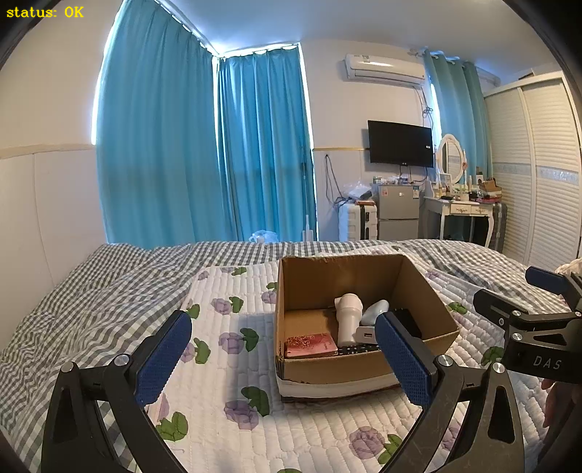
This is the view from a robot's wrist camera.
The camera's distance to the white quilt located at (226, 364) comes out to 27.6cm.
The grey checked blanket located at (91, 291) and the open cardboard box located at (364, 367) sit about 70.3cm from each other.
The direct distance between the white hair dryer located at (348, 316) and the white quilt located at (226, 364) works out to 19.8cm.
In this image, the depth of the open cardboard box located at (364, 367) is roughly 19.4cm.
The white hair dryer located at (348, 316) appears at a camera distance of 33.0cm.
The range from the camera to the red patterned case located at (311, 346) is 28.3cm.
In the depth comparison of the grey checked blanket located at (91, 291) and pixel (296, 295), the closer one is pixel (296, 295).
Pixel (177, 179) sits 137.6cm from the camera.
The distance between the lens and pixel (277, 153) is 215.6cm.
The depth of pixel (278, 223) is 236.6cm.
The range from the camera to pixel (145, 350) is 6.4cm.
